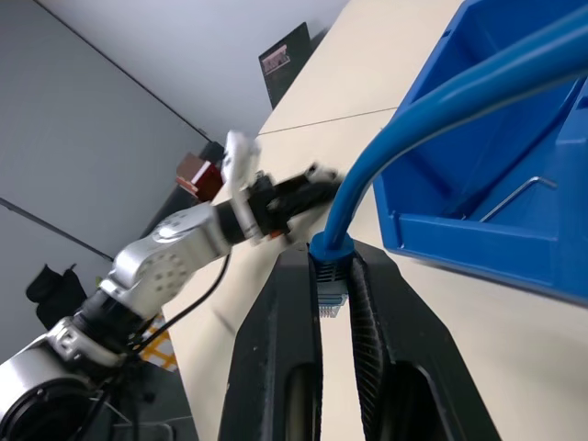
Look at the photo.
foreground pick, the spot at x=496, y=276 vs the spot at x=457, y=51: The spot at x=496, y=276
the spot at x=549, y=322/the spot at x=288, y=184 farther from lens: The spot at x=288, y=184
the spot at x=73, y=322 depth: 323 millimeters
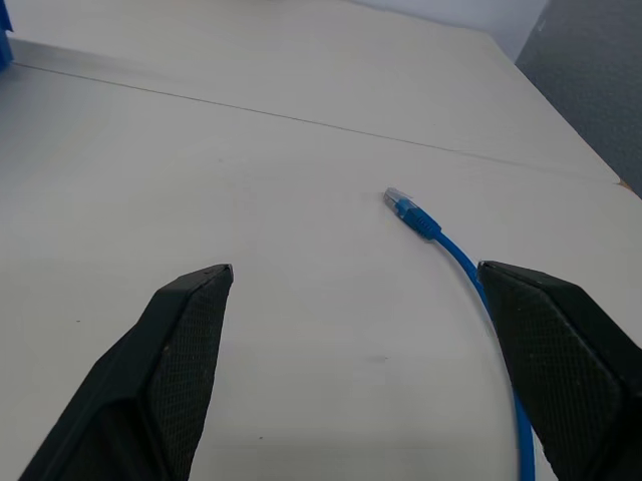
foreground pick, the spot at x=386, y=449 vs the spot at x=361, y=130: The spot at x=386, y=449
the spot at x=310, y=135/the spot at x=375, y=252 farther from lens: The spot at x=310, y=135
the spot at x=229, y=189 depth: 227 millimeters
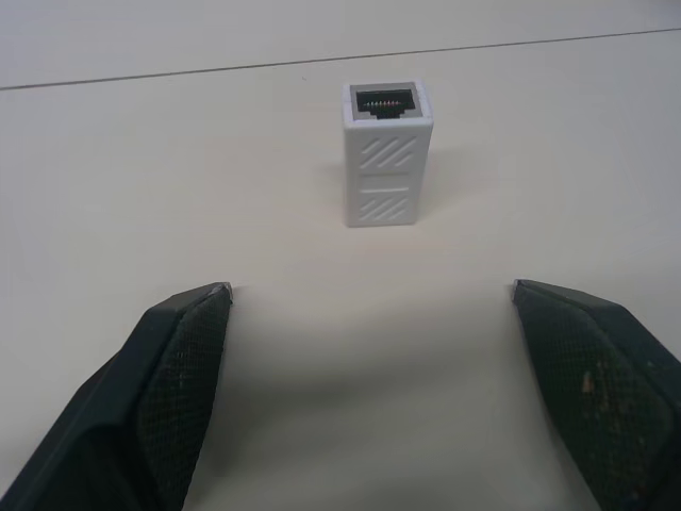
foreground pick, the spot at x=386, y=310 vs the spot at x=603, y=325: The spot at x=603, y=325
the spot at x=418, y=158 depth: 98 millimeters
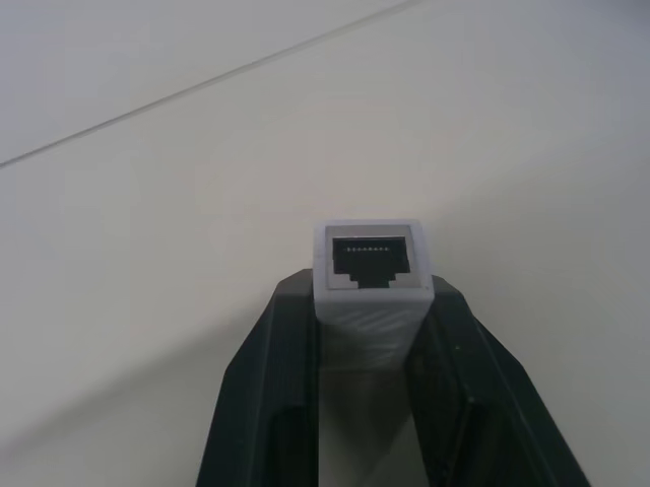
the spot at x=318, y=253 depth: 75 millimeters
